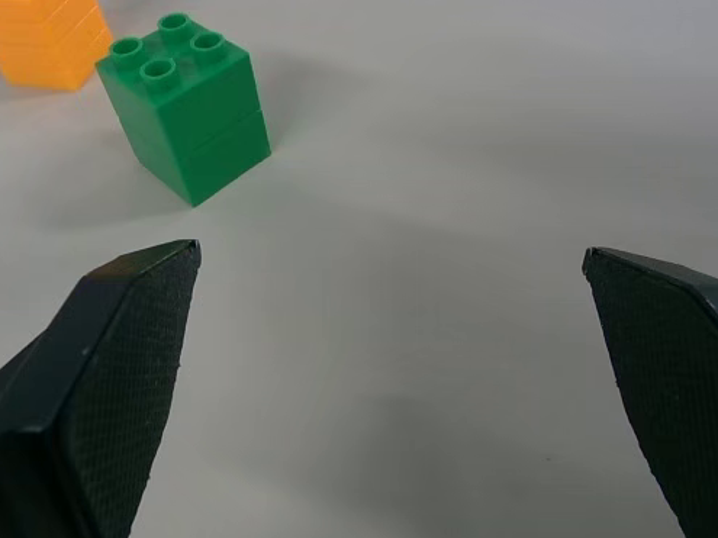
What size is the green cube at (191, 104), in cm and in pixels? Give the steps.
True size: about 4.9 cm
Opposite edges: (155, 33), (230, 179)
Size in the image = sqrt((230 - 155)^2 + (179 - 33)^2) = 164 px
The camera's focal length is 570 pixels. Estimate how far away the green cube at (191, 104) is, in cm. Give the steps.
Depth = focal length * true size / size in the image = 570 * 4.9 / 164 = 17.0 cm
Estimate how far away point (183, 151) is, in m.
0.16
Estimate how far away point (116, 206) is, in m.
0.18
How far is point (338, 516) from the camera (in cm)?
10.8
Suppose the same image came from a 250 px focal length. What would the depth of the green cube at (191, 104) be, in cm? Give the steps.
Depth = focal length * true size / size in the image = 250 * 4.9 / 164 = 7.5 cm
